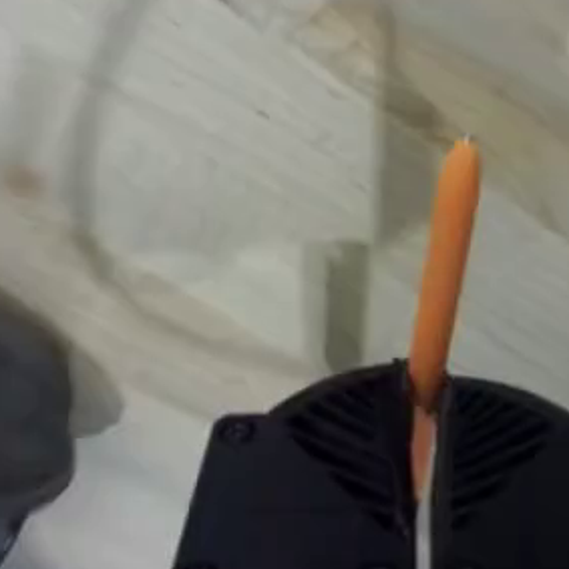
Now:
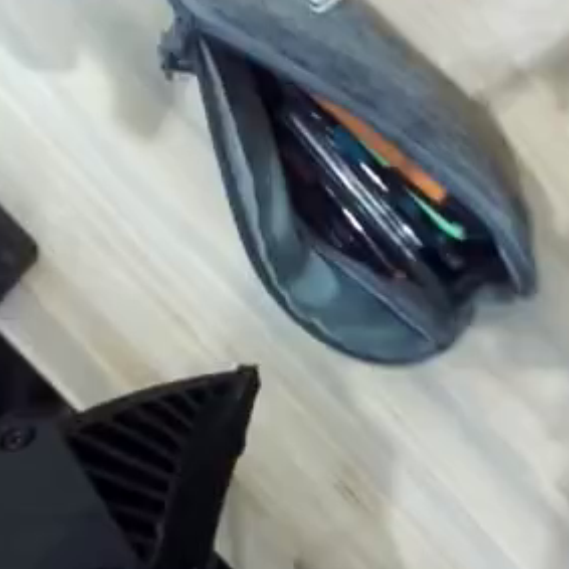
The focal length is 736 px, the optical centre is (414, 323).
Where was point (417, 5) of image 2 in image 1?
out of view
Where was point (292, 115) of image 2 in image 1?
out of view
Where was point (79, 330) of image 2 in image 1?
out of view
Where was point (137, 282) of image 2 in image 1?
out of view
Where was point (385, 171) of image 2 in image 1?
out of view
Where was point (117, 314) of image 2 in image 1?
out of view
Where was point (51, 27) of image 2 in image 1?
out of view
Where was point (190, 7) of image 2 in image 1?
out of view
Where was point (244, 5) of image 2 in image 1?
out of view
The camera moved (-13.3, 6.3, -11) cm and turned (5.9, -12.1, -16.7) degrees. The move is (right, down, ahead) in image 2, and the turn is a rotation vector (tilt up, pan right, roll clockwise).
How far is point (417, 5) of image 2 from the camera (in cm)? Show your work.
In image 1: out of view, so can't triangulate
Depth by eye: about 36.7 cm
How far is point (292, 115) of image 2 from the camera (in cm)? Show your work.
In image 1: out of view, so can't triangulate
Depth by eye: about 36.9 cm
